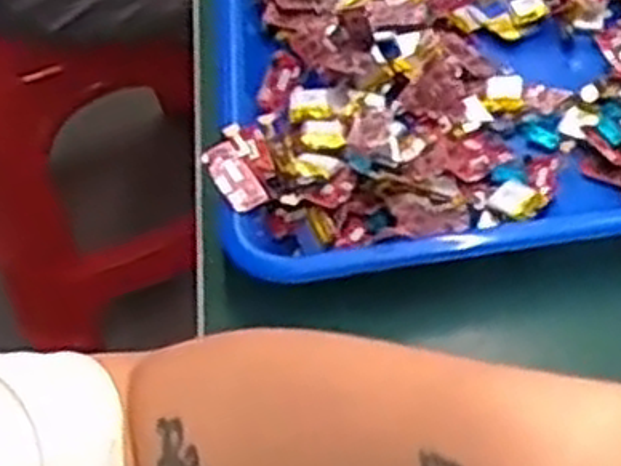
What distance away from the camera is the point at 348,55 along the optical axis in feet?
1.675

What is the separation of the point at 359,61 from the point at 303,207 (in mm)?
89

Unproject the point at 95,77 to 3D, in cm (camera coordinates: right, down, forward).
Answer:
(-22.6, -16.5, 119.6)

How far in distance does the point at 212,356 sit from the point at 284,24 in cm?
26.6

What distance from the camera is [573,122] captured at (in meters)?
0.478

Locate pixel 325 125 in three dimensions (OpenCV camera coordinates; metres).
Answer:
(0.007, -0.047, 0.483)

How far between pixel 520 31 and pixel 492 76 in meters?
0.038

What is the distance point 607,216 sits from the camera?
423mm

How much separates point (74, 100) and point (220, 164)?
812mm

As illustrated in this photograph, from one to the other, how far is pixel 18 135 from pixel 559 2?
876mm

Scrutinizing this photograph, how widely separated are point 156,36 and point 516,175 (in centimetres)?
70.3

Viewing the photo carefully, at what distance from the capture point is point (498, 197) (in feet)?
1.475

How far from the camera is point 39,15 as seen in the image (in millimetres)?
1093

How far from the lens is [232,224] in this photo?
1.474 feet

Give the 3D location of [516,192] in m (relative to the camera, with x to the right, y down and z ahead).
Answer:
(0.087, -0.017, 0.455)

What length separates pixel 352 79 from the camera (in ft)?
1.647

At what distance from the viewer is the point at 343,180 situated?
0.465 m

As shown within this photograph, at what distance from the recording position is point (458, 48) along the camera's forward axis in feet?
1.712
